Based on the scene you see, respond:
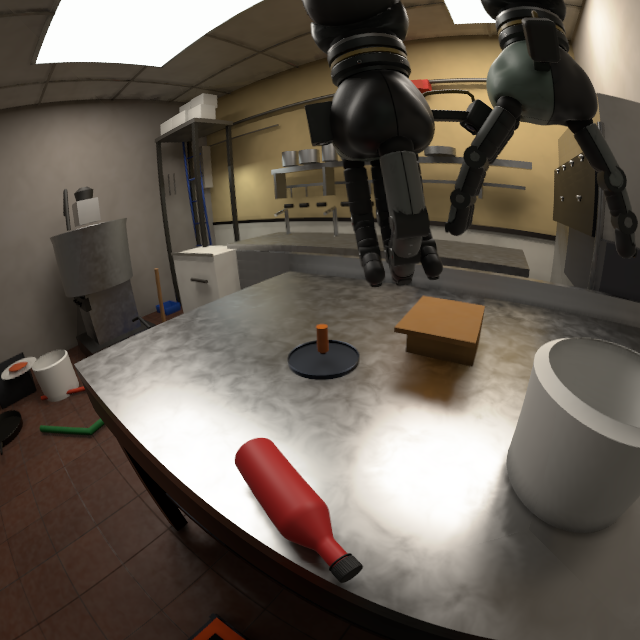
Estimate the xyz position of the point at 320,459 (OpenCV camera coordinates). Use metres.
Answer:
(0.001, 0.227, 0.468)

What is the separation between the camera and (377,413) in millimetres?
567

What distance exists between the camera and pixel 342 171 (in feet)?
10.140

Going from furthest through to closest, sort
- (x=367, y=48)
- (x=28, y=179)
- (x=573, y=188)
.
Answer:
(x=28, y=179), (x=573, y=188), (x=367, y=48)

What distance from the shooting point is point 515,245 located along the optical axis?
240.4 centimetres

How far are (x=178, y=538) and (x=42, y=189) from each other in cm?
365.4

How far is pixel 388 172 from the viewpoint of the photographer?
171 mm

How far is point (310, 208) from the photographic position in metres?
3.483

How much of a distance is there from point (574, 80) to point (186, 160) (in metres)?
4.530

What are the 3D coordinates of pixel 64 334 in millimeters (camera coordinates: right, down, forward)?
(-3060, 174, 2815)

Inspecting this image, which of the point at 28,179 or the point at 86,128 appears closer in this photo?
the point at 28,179

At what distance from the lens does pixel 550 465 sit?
0.282 metres

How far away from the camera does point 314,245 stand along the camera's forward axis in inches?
96.04

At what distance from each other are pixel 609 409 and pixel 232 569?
136.5 cm

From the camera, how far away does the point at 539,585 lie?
0.205 metres

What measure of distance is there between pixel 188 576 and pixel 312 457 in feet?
3.514

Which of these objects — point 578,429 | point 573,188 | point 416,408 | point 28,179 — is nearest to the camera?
point 578,429

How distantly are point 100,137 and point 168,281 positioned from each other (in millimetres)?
2243

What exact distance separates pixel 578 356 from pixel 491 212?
2.533 meters

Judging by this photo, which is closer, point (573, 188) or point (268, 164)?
point (573, 188)

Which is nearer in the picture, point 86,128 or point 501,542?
point 501,542

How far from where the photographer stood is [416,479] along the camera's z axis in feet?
1.350

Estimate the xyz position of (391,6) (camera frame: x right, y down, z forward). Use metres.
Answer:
(0.052, -0.228, 0.137)
